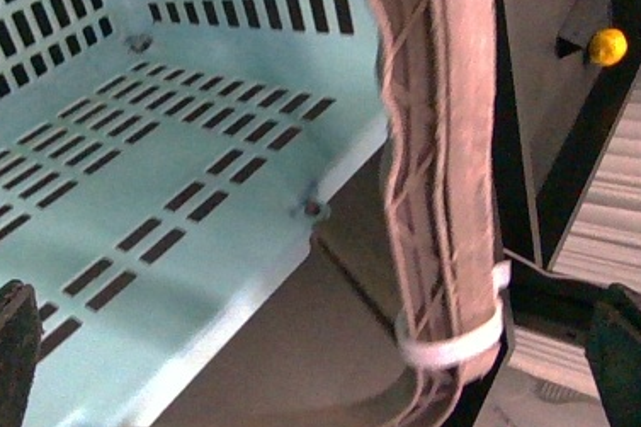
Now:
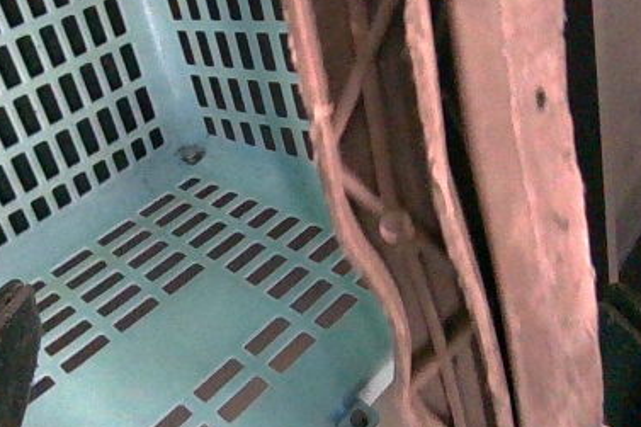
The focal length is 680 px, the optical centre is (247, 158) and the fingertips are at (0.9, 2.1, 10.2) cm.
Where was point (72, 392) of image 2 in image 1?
[47, 221]
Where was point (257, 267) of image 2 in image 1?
[210, 117]
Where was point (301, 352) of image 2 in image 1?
[256, 169]
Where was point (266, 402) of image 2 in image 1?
[227, 206]
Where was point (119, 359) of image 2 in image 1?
[90, 194]
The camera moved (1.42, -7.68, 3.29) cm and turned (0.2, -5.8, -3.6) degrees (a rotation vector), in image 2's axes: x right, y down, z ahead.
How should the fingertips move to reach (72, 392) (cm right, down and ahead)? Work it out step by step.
In image 1: (47, 221)
Lens distortion: small
Corrected for the turn = (47, 221) rotated by (-0.2, 5.8, 3.6) degrees = (116, 212)
Parallax in y = 212 - 392 = -180 px
Pixels from centre = 212 - 158 = 54 px
Depth = (focal length · move down - pixels from centre · move ahead) / parallax = (680 · (-7.68) - 54 · 3.29) / (-180) = (-5222.4 - 177.66) / (-180) = -5400.06 / (-180) = 30.0 cm
Right of the camera = (x - centre x) · depth / focal length = (72 - 247) · 30.0 / 680 = -7.7 cm
Down from the camera = (y - centre y) · depth / focal length = (392 - 158) · 30.0 / 680 = 10.3 cm
Offset = (right, down, depth) - fingertips = (-7.7, 10.3, 30.0) - (0.9, 2.1, 10.2) = (-8.6, 8.2, 19.8) cm
Is that point where the fingertips would close? no
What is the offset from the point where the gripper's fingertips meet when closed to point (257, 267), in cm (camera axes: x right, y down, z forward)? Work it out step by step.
In image 1: (210, 117)
Lens distortion: small
Corrected for the turn = (210, 117) rotated by (-0.2, 5.8, 3.6) degrees = (281, 119)
Parallax in y = 119 - 267 = -148 px
Pixels from centre = 119 - 158 = -39 px
Depth = (focal length · move down - pixels from centre · move ahead) / parallax = (680 · (-7.68) - (-39) · 3.29) / (-148) = (-5222.4 - (-128.31)) / (-148) = -5094.09 / (-148) = 34.4 cm
Right of the camera = (x - centre x) · depth / focal length = (257 - 247) · 34.4 / 680 = 0.5 cm
Down from the camera = (y - centre y) · depth / focal length = (267 - 158) · 34.4 / 680 = 5.5 cm
Offset = (right, down, depth) - fingertips = (0.5, 5.5, 34.4) - (0.9, 2.1, 10.2) = (-0.4, 3.4, 24.2) cm
Is that point where the fingertips would close? no
